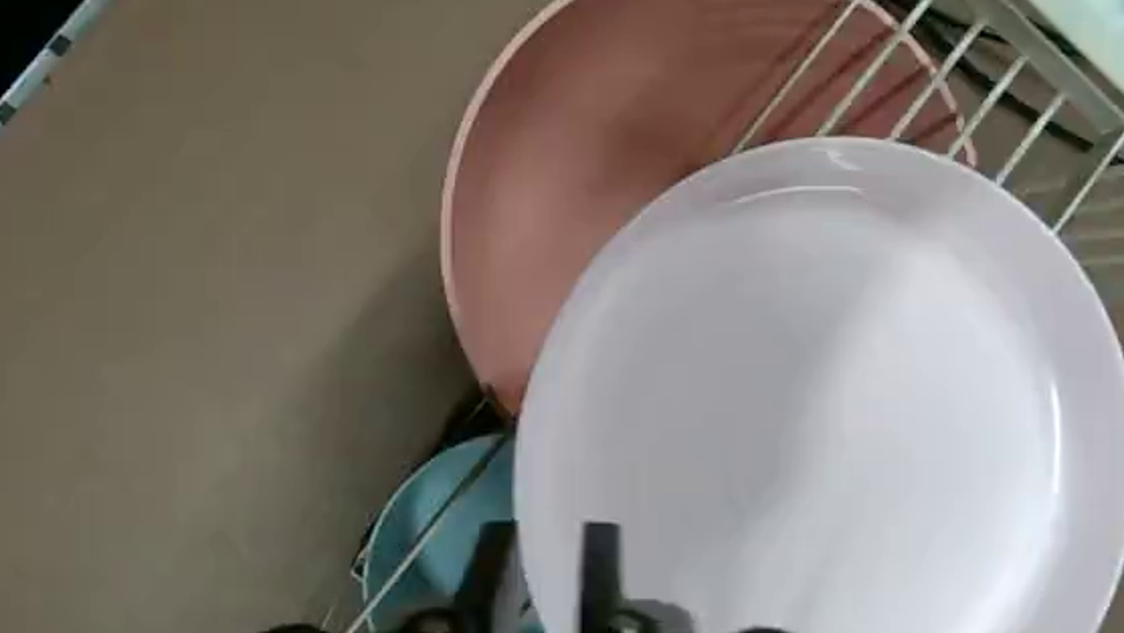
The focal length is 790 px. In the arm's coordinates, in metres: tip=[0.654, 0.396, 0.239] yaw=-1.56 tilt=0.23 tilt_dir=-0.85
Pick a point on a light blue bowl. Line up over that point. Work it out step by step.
Light blue bowl: at (433, 577)
Going straight down, the gripper lands at: (554, 564)
Error right in the image ≈ -0.032 m
Error up in the image ≈ -0.053 m
Image right, in the arm's axes = (cos(yaw), sin(yaw)) = (cos(-1.56), sin(-1.56)) = (0.011, -1.000)
Image up, in the arm's axes = (-sin(yaw), cos(yaw)) = (1.000, 0.011)
Move = error right * image right + error up * image up = -0.032 * (0.011, -1.000) + (-0.053) * (1.000, 0.011) = (-0.053, 0.031) m
Target = tip + move = (0.654, 0.396) + (-0.053, 0.031) = (0.601, 0.427) m
Length of the move = sqrt((-0.053)^2 + 0.031^2) = 0.061 m
Lined up before moving (within 0.02 m)? 0.061 >= 0.02, so no
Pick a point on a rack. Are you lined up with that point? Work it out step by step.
Rack: at (1120, 166)
Going straight down, the gripper lands at: (554, 564)
Error right in the image ≈ 0.204 m
Error up in the image ≈ 0.102 m
Image right, in the arm's axes = (cos(yaw), sin(yaw)) = (cos(-1.56), sin(-1.56)) = (0.011, -1.000)
Image up, in the arm's axes = (-sin(yaw), cos(yaw)) = (1.000, 0.011)
Move = error right * image right + error up * image up = 0.204 * (0.011, -1.000) + 0.102 * (1.000, 0.011) = (0.104, -0.203) m
Target = tip + move = (0.654, 0.396) + (0.104, -0.203) = (0.758, 0.193) m
Length of the move = sqrt(0.104^2 + (-0.203)^2) = 0.228 m
Lined up (within 0.02 m)? 0.228 >= 0.02, so no
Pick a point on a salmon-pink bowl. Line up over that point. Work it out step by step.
Salmon-pink bowl: at (643, 71)
Going straight down, the gripper lands at: (554, 564)
Error right in the image ≈ 0.057 m
Error up in the image ≈ 0.156 m
Image right, in the arm's axes = (cos(yaw), sin(yaw)) = (cos(-1.56), sin(-1.56)) = (0.011, -1.000)
Image up, in the arm's axes = (-sin(yaw), cos(yaw)) = (1.000, 0.011)
Move = error right * image right + error up * image up = 0.057 * (0.011, -1.000) + 0.156 * (1.000, 0.011) = (0.157, -0.055) m
Target = tip + move = (0.654, 0.396) + (0.157, -0.055) = (0.811, 0.341) m
Length of the move = sqrt(0.157^2 + (-0.055)^2) = 0.166 m
Lined up before moving (within 0.02 m)? 0.166 >= 0.02, so no
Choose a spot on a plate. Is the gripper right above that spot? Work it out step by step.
Plate: at (837, 385)
Going straight down, the gripper lands at: (554, 564)
Error right in the image ≈ 0.065 m
Error up in the image ≈ 0.034 m
Image right, in the arm's axes = (cos(yaw), sin(yaw)) = (cos(-1.56), sin(-1.56)) = (0.011, -1.000)
Image up, in the arm's axes = (-sin(yaw), cos(yaw)) = (1.000, 0.011)
Move = error right * image right + error up * image up = 0.065 * (0.011, -1.000) + 0.034 * (1.000, 0.011) = (0.035, -0.065) m
Target = tip + move = (0.654, 0.396) + (0.035, -0.065) = (0.689, 0.331) m
Length of the move = sqrt(0.035^2 + (-0.065)^2) = 0.074 m
Lined up (within 0.02 m)? 0.074 >= 0.02, so no
